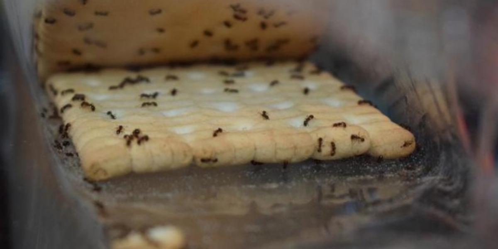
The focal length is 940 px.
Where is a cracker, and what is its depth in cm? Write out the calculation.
Location: (217, 117)
Opposite edges: (60, 114), (411, 134)
Apparent size = √((411 − 60)² + (134 − 114)²) = 352 px
Physical size ≈ 5.4 cm
Distance = focal length × physical size / apparent size = 940 × 5.4 / 352 = 14.4 cm
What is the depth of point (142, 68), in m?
0.17
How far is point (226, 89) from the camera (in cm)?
15.7
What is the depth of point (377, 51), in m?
0.16
